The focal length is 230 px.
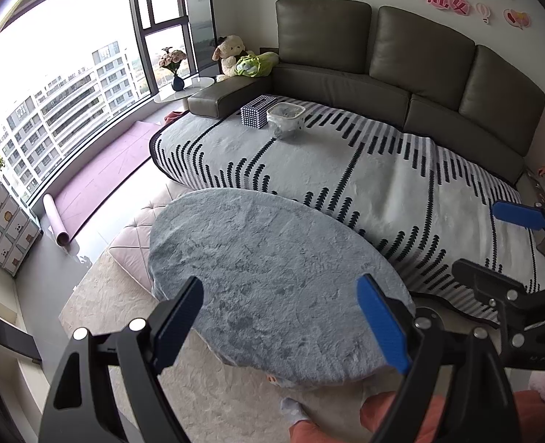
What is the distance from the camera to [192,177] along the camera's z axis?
1187mm

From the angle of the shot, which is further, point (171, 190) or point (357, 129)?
point (171, 190)

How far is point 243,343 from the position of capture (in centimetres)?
53.4

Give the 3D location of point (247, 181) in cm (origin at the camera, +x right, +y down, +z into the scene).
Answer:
(-10.8, -17.3, 95.2)

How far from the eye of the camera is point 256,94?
1.28 metres

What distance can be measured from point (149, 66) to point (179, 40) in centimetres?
60.4

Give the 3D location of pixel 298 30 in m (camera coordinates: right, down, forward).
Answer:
(0.153, -1.211, 1.038)

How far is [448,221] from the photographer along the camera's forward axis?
0.68m

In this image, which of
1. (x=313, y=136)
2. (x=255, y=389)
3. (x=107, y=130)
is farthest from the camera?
(x=107, y=130)

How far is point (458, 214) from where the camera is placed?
0.69 metres

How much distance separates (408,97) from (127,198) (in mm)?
2042

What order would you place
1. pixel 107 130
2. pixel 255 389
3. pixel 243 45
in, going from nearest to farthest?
pixel 255 389, pixel 243 45, pixel 107 130

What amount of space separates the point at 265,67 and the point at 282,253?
3.962 feet

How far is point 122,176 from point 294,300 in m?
1.84

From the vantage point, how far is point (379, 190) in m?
0.81

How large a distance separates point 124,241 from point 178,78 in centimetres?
118.5

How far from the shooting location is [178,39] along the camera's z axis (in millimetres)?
2166

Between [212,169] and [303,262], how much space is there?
64.1 cm

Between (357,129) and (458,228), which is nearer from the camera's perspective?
(458,228)

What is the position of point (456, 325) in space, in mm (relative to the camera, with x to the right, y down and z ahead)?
(957, 551, 784)

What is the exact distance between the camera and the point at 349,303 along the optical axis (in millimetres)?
584

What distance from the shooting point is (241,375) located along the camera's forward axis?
31.46 inches

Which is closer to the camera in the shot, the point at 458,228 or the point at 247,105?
the point at 458,228
